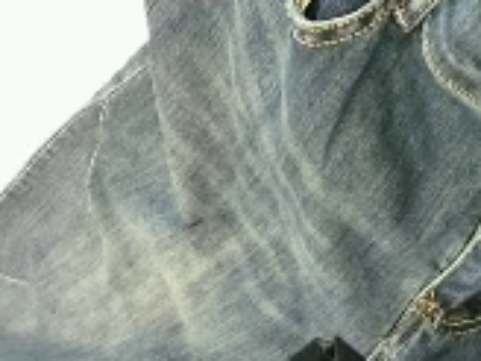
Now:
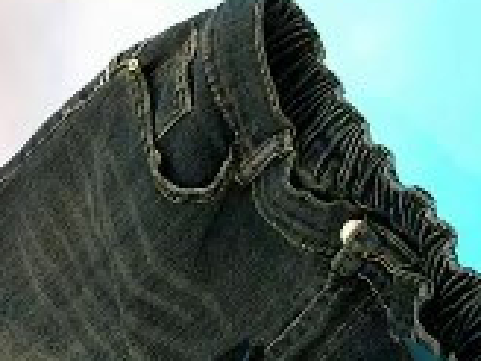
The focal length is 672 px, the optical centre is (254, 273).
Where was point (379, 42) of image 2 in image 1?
out of view
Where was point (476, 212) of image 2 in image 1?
out of view
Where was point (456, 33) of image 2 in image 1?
out of view
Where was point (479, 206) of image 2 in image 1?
out of view
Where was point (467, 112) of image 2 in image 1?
out of view
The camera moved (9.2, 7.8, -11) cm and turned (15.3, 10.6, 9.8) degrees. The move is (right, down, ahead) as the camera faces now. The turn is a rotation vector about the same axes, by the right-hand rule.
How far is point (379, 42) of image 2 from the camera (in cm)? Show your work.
Same point in image 1: out of view, so can't triangulate
Depth by eye ≈ 37.7 cm
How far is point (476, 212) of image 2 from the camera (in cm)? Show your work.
Same point in image 1: out of view, so can't triangulate
Depth by eye ≈ 37.2 cm
